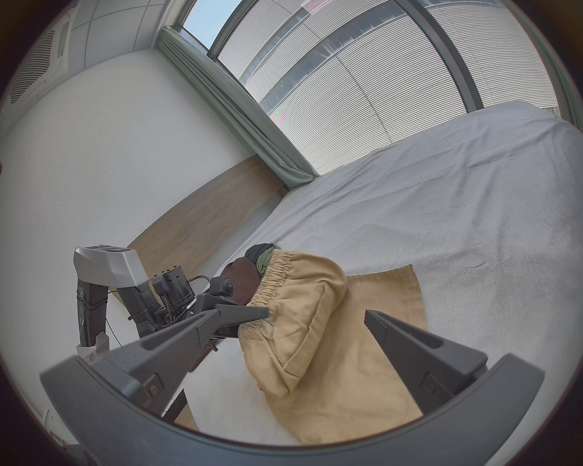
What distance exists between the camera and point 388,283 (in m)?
0.217

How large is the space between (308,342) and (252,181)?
1271mm

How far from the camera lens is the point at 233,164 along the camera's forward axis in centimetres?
122.5

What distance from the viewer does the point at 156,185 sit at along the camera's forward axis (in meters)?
0.811

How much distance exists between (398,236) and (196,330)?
356 millimetres

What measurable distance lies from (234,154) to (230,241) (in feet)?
2.577

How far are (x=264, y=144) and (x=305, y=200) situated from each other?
0.674m

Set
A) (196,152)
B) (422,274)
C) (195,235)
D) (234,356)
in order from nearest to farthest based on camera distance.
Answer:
1. (422,274)
2. (234,356)
3. (195,235)
4. (196,152)

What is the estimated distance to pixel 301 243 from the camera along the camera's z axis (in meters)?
0.542

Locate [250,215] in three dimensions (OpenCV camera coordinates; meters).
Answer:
(-0.307, -0.133, 1.174)

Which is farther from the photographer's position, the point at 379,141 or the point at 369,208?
the point at 379,141

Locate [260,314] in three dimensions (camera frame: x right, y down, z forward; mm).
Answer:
(-33, 88, 159)

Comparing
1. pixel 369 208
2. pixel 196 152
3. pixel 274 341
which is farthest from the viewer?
pixel 196 152

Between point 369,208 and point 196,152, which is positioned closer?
point 369,208

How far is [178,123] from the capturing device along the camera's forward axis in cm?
94.9

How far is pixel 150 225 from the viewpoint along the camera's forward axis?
730 millimetres

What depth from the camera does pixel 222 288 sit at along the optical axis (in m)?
0.221

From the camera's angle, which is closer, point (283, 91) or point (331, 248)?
point (331, 248)

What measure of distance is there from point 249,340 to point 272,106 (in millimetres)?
1504

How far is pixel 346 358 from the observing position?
0.584ft

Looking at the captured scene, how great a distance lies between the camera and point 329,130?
3.429 ft

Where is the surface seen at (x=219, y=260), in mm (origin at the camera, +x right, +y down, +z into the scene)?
(-463, 175, 958)

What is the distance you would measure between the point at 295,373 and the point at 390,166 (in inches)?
28.96
